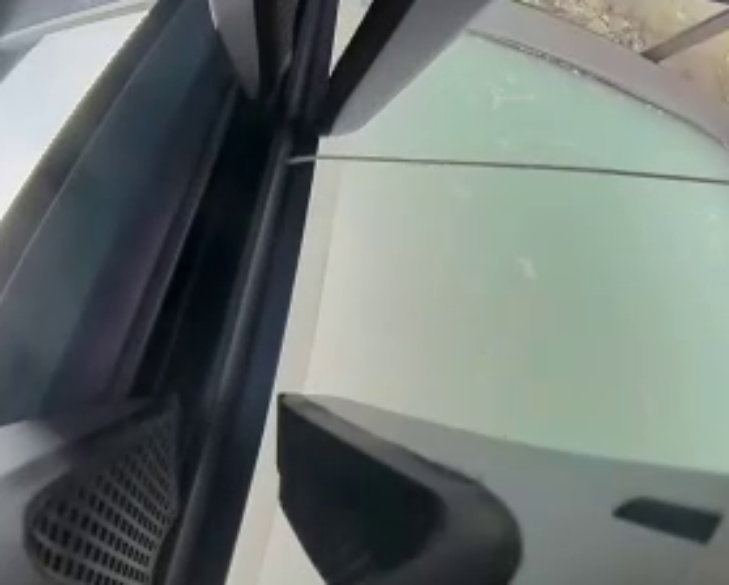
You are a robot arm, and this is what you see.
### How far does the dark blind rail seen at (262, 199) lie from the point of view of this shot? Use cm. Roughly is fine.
about 13 centimetres

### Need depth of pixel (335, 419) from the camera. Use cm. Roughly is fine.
about 9 centimetres

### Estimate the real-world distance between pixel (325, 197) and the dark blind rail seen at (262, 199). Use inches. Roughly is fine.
about 6 inches

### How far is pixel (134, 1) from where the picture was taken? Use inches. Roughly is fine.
about 17 inches

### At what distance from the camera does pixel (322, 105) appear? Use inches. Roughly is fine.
about 6 inches

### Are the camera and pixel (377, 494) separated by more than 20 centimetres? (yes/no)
no

